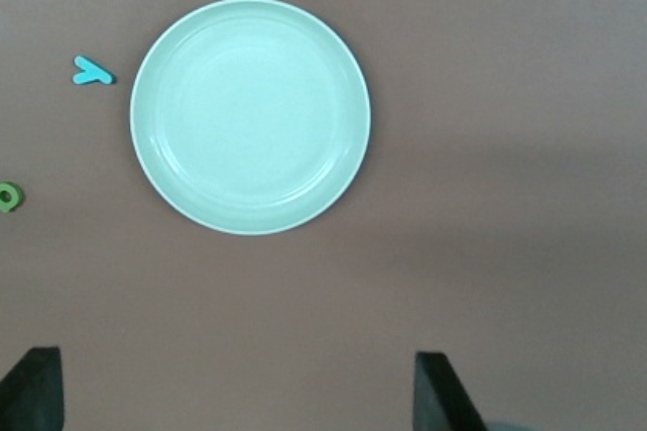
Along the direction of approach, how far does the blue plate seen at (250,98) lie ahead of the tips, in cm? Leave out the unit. 35.9
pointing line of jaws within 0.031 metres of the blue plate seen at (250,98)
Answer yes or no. No
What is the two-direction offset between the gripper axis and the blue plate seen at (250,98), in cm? left: 1.4, up: 6.0
